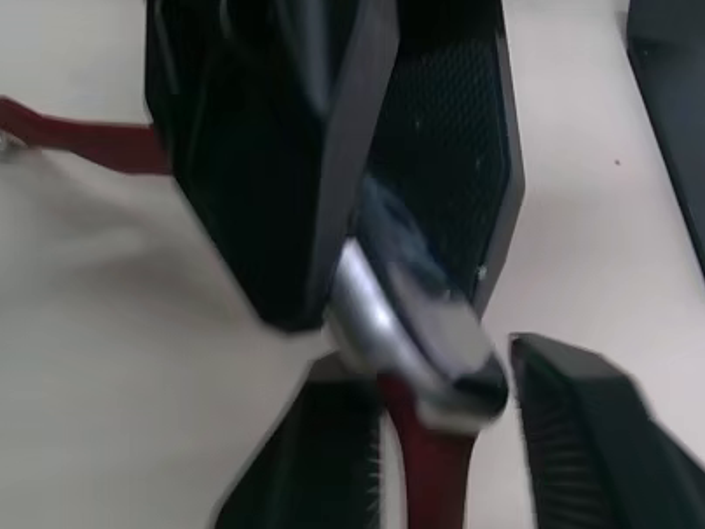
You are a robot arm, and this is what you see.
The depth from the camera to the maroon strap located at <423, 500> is 7.8 cm.
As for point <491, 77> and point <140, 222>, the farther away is point <140, 222>.
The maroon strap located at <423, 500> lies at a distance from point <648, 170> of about 17.1 cm.
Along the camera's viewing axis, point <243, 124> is 6.6 cm out.
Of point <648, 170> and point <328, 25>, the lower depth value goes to point <328, 25>.
